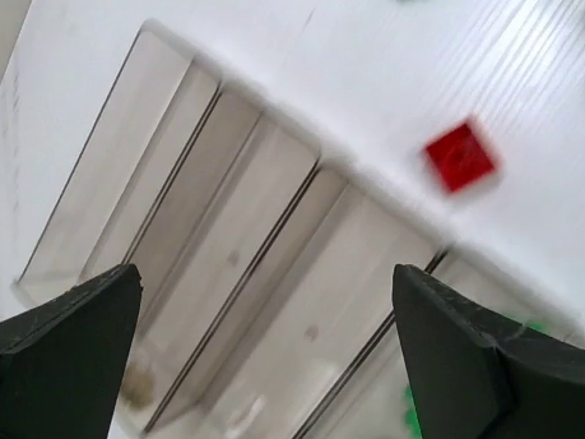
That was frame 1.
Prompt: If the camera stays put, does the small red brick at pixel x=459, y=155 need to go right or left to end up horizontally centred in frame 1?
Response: left

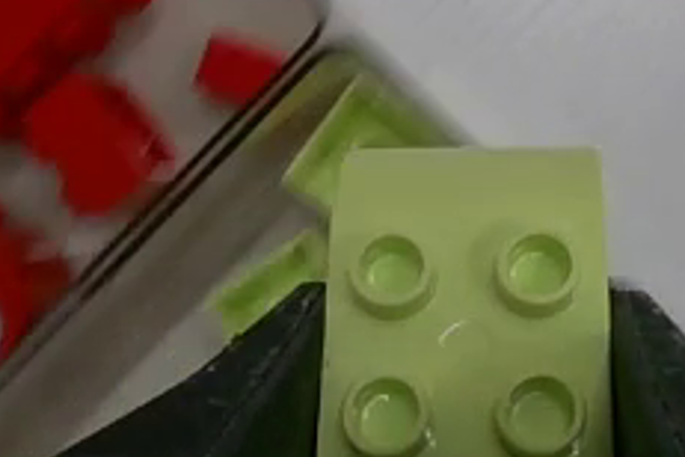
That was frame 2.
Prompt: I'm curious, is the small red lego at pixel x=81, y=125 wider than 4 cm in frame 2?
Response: No

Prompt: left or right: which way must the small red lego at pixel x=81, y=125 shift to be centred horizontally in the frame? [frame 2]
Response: right

